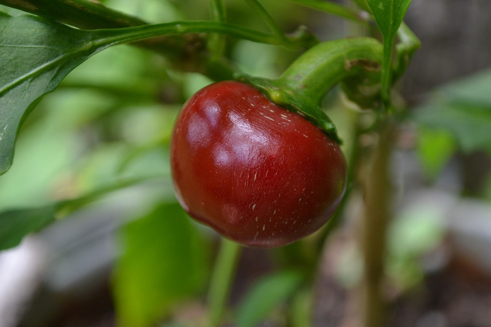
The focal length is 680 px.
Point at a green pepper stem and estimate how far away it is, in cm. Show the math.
Position in the image: (324, 77)
Endpoints: (269, 98), (382, 57)
Size in the image = √((382 − 269)² + (98 − 57)²) = 120 px
Real size ≈ 2.0 cm
Distance from the camera = focal length × real size ÷ size in the image = 680 × 2.0 ÷ 120 = 11.3 cm
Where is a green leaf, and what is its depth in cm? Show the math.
Position in the image: (434, 150)
Endpoints: (431, 178), (437, 129)
Size in the image = √((437 − 431)² + (178 − 129)²) = 49 px
Real size ≈ 1.7 cm
Distance from the camera = focal length × real size ÷ size in the image = 680 × 1.7 ÷ 49 = 23.6 cm
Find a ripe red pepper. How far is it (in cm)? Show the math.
Position in the image: (254, 166)
Endpoints: (178, 119), (331, 215)
Size in the image = √((331 − 178)² + (215 − 119)²) = 181 px
Real size ≈ 2.8 cm
Distance from the camera = focal length × real size ÷ size in the image = 680 × 2.8 ÷ 181 = 10.5 cm
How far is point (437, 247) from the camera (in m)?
0.34
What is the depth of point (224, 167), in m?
0.10
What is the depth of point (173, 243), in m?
0.25
